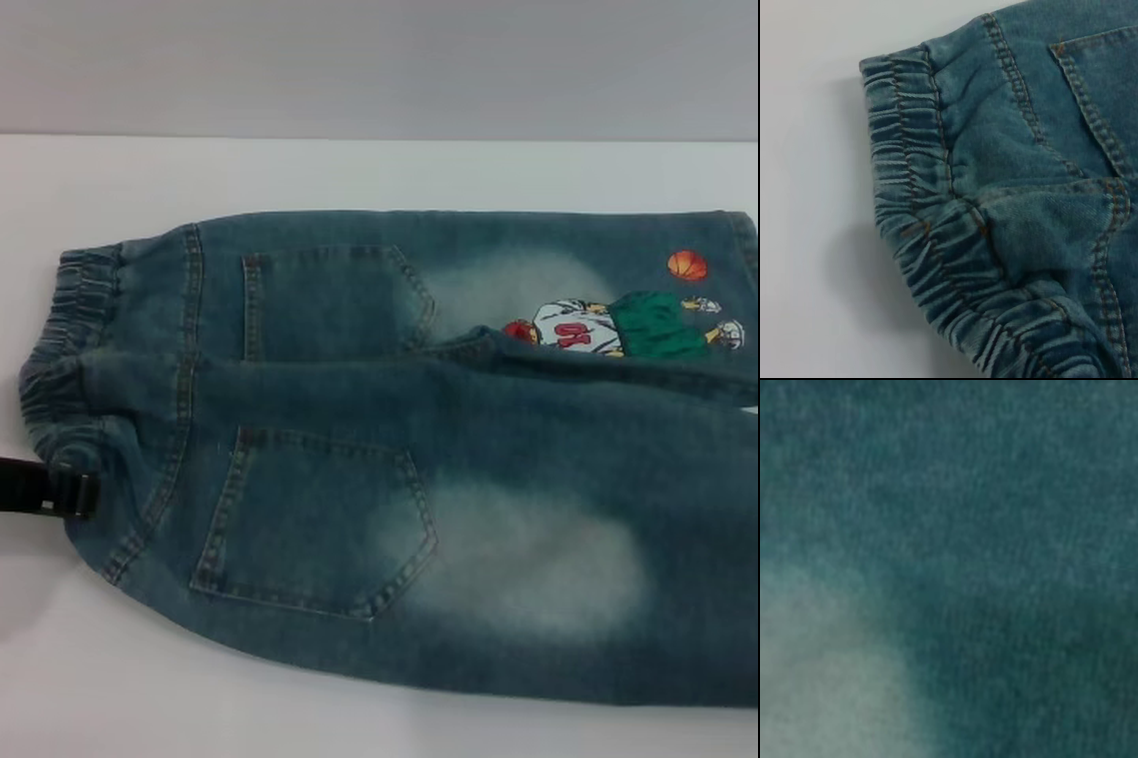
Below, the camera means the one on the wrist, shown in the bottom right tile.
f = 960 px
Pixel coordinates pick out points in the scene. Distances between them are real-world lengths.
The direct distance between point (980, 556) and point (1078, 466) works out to 35 mm.
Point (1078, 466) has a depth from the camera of 254 mm.
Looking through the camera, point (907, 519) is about 271 mm away.
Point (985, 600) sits 252 mm from the camera.
